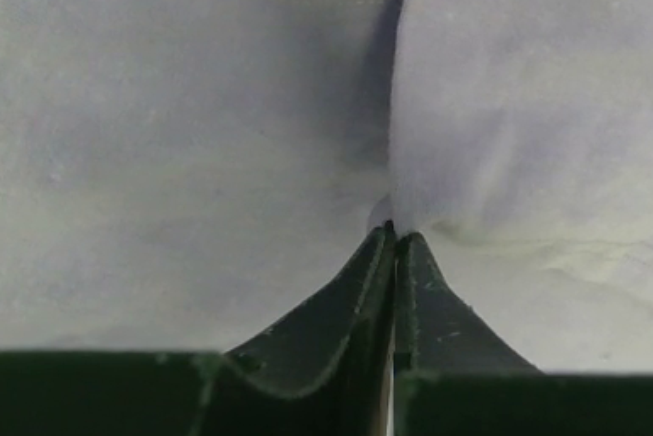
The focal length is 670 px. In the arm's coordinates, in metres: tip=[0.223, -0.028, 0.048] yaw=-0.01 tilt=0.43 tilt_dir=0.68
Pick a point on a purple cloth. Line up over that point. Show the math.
Purple cloth: at (190, 145)
Going straight down, the gripper lands at: (354, 147)
Offset right in the picture ≈ -0.041 m
Offset up in the picture ≈ 0.011 m
Picture right, in the arm's axes = (cos(yaw), sin(yaw)) = (cos(-0.01), sin(-0.01)) = (1.000, -0.010)
Picture up, in the arm's axes = (-sin(yaw), cos(yaw)) = (0.010, 1.000)
Move = offset right · picture right + offset up · picture up = -0.041 · (1.000, -0.010) + 0.011 · (0.010, 1.000) = (-0.041, 0.011) m
Target = tip + move = (0.223, -0.028) + (-0.041, 0.011) = (0.182, -0.017) m
Distance to move = √((-0.041)² + 0.011²) = 0.042 m
Lined up before moving (within 0.02 m)? 0.042 ≥ 0.02, so no
